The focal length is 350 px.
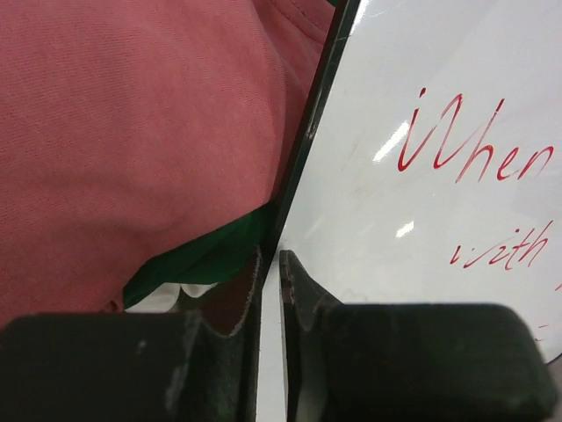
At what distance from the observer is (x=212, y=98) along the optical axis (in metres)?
0.12

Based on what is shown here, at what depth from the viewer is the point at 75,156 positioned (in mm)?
98

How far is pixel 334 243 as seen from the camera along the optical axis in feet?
0.56

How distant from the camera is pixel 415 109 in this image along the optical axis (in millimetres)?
148

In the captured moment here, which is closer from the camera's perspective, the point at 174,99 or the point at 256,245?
the point at 174,99

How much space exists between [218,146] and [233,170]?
11 millimetres

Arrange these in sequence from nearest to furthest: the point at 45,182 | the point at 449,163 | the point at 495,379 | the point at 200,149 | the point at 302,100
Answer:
the point at 495,379 < the point at 45,182 < the point at 200,149 < the point at 302,100 < the point at 449,163

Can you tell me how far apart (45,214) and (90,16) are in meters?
0.06

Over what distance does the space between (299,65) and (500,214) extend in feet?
0.51

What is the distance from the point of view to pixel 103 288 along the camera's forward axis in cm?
11.8

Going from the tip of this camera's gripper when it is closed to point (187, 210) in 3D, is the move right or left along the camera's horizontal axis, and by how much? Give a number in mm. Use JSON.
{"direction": "left", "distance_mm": 30}

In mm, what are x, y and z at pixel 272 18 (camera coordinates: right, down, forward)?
(-4, -78, 138)

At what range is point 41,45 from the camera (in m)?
0.09

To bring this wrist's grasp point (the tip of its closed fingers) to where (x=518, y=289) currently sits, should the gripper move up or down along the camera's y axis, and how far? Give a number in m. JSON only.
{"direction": "down", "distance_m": 0.041}

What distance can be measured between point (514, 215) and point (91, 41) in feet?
0.77

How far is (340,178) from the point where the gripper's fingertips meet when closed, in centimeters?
4.4

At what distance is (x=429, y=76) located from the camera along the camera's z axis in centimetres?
14.3

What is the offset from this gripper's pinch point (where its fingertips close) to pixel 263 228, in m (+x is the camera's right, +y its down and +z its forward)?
(-0.004, -0.012, 0.001)

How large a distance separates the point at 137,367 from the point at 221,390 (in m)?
0.03

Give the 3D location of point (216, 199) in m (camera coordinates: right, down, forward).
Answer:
(-0.024, -0.005, 0.128)

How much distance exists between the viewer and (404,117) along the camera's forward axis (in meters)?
0.15

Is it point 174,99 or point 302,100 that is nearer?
point 174,99

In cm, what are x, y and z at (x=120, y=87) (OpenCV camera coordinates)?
(-4.8, -3.7, 10.1)

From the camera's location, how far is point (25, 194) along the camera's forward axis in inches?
3.69

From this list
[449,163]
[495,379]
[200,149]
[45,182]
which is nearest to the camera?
[495,379]

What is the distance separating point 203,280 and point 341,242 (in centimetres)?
6.8

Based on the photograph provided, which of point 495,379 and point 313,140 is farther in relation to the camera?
point 313,140
